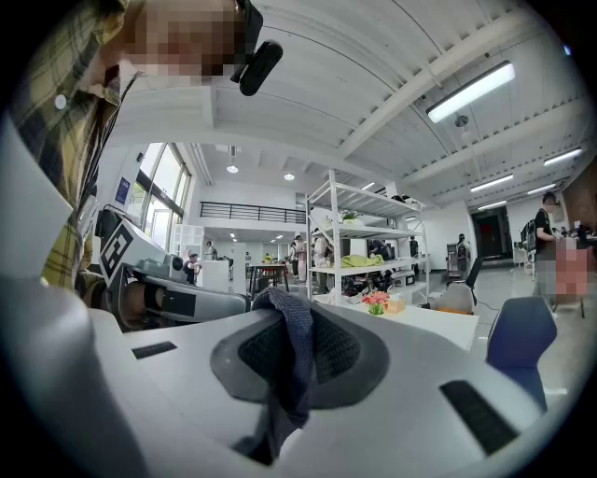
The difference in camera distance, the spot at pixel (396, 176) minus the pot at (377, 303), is 2.1 m.
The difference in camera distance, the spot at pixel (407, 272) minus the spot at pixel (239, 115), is 0.4 m.
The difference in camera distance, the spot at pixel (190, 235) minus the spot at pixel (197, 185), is -1.5 m.
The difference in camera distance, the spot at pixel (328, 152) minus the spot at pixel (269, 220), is -5.6 m.
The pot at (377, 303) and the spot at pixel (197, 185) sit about 7.9 m from each other.
